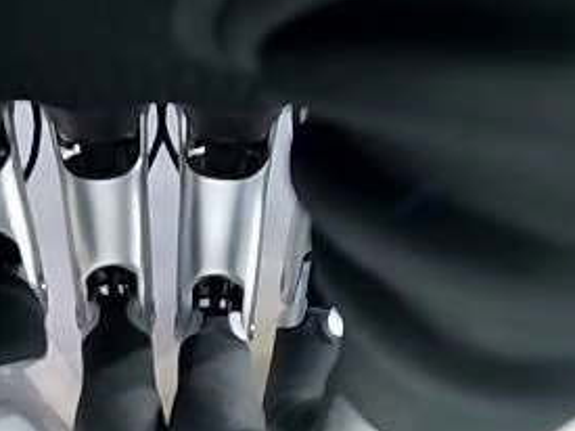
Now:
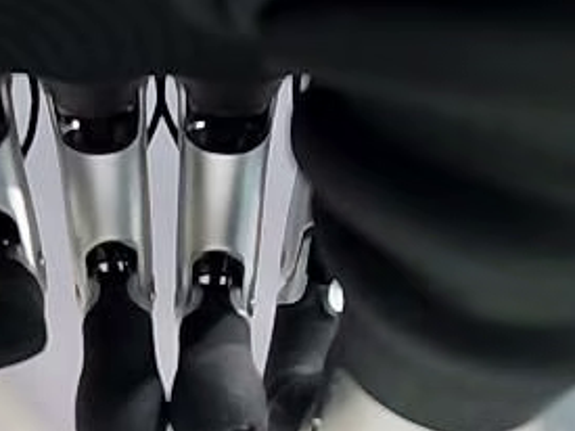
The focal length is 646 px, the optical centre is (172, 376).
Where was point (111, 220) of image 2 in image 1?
moved
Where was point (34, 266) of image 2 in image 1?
on the gripper
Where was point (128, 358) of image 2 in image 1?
moved
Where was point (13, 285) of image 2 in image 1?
moved
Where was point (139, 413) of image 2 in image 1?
moved
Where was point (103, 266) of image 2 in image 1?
moved
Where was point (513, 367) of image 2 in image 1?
on the gripper
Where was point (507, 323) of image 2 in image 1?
on the gripper
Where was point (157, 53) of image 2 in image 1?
on the gripper
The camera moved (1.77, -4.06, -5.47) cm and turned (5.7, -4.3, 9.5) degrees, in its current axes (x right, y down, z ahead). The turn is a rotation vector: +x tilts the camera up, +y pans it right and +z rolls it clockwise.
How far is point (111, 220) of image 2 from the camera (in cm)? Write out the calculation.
In image 1: it moved, so can't triangulate
Estimated depth ~ 13.7 cm
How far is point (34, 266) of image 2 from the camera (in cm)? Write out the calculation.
In image 1: it moves with the camera, so can't triangulate
Estimated depth ~ 12.9 cm
